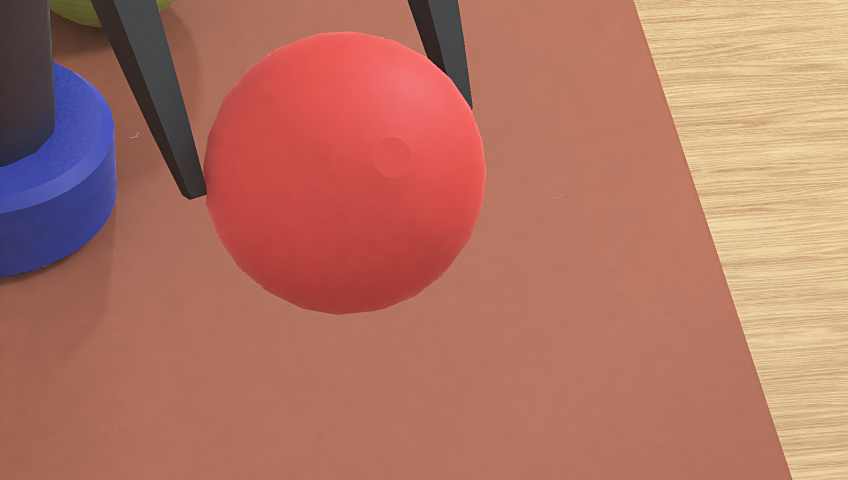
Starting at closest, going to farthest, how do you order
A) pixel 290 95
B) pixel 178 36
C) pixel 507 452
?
1. pixel 290 95
2. pixel 507 452
3. pixel 178 36

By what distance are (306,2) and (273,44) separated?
3.0 centimetres

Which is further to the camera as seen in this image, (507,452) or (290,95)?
(507,452)

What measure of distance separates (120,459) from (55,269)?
99mm

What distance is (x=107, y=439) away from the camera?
41.30 inches

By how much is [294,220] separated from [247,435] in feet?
0.936

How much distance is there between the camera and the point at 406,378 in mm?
1075

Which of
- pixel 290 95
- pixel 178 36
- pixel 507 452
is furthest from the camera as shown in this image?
pixel 178 36

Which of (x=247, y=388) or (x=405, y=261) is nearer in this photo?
(x=405, y=261)

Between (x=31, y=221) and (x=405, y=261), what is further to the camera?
(x=31, y=221)

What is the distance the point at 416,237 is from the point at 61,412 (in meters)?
0.305

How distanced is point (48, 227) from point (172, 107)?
319mm

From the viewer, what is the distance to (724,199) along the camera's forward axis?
228.1cm

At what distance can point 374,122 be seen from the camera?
777mm

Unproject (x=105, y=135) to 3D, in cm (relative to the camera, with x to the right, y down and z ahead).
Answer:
(-10.9, -3.6, 112.0)

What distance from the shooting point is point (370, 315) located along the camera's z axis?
110.0 cm

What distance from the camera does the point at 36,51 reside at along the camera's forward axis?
108.8 centimetres

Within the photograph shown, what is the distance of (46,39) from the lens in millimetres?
1092

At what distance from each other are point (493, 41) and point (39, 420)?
0.263m

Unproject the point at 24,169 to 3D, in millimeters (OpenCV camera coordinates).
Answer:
(-135, -24, 1102)

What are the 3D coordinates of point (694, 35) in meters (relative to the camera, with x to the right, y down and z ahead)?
(0.202, -0.153, 2.435)

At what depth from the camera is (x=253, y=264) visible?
31.11 inches

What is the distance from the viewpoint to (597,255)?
1.128 meters
